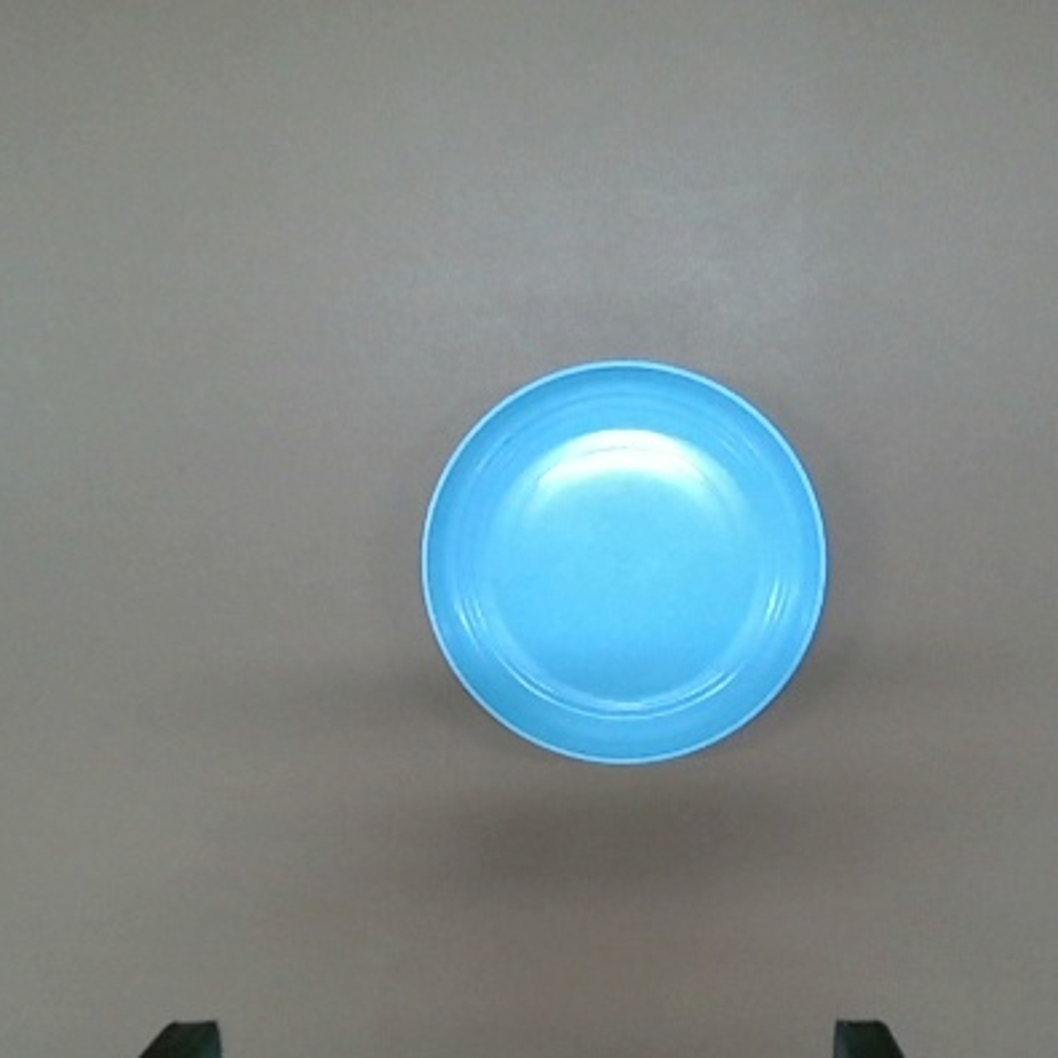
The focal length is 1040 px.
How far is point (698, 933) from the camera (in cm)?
56.6
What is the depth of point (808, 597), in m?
0.509
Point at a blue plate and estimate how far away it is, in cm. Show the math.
Pixel: (626, 533)
Opposite edges: (482, 420), (765, 704)
Apparent span = sqrt((765 - 482)^2 + (704 - 420)^2) = 401 px
Physical span ≈ 19.6 cm
Depth = focal length * physical span / apparent span = 1040 * 19.6 / 401 = 50.8 cm
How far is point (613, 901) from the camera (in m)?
0.564
